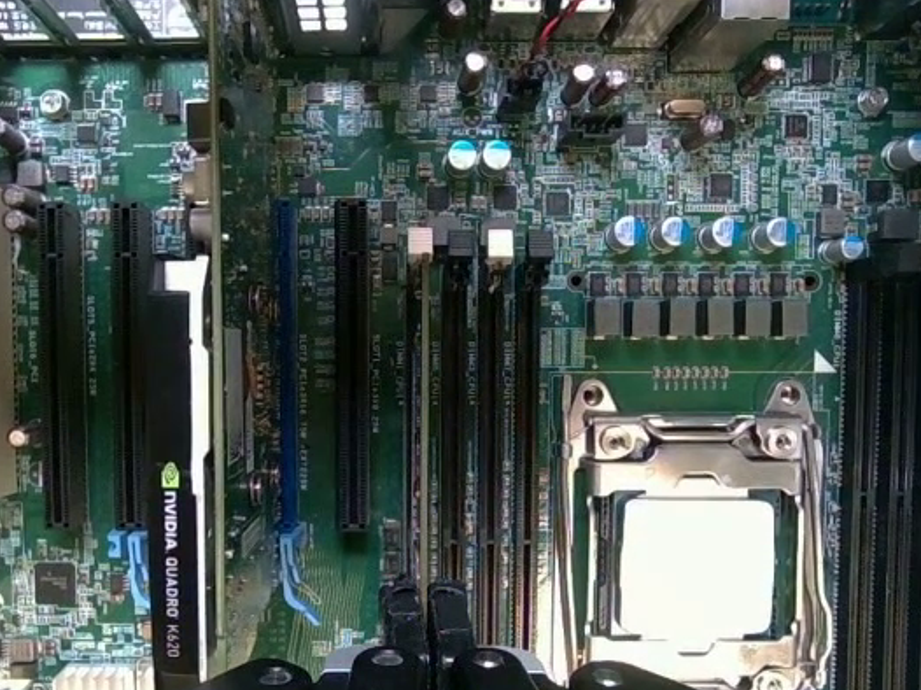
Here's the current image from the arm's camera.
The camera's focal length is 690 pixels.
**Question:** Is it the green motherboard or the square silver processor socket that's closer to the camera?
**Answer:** the green motherboard

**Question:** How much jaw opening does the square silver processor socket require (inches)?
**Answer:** 1.7 inches

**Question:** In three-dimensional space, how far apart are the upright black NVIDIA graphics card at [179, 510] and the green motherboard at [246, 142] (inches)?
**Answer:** 3.0 inches

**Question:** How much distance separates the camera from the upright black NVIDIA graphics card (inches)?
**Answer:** 5.0 inches

